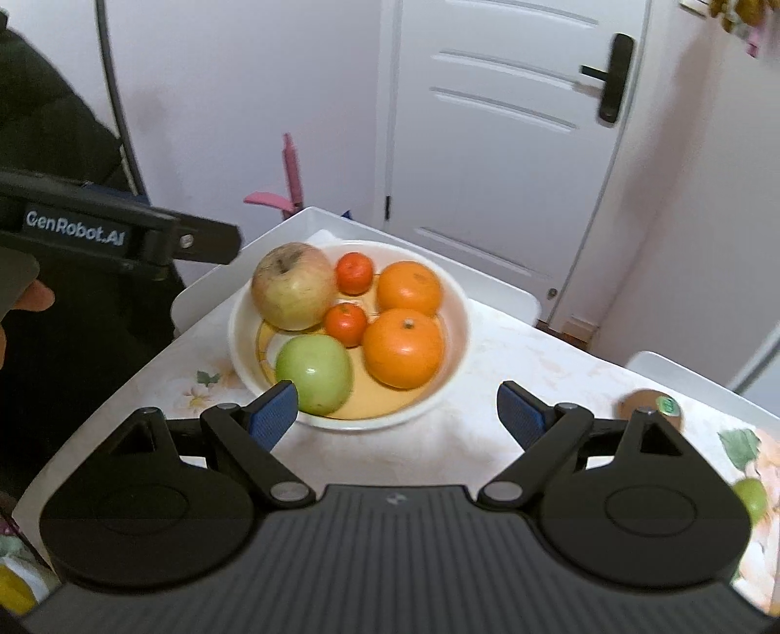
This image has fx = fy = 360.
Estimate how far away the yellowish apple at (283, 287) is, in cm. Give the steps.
True span ≈ 6.9 cm
Endpoints: (250, 287), (336, 287)
Span in the image = 336 − 250 = 86 px
Distance from the camera = focal length × true span / span in the image = 360 × 6.9 / 86 = 28.9 cm
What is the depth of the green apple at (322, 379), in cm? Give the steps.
True span ≈ 5.7 cm
Endpoints: (290, 339), (343, 405)
Span in the image = √((343 − 290)² + (405 − 339)²) = 85 px
Distance from the camera = focal length × true span / span in the image = 360 × 5.7 / 85 = 24.1 cm
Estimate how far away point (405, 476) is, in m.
0.227
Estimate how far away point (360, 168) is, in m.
1.262
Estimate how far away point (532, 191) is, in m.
1.093
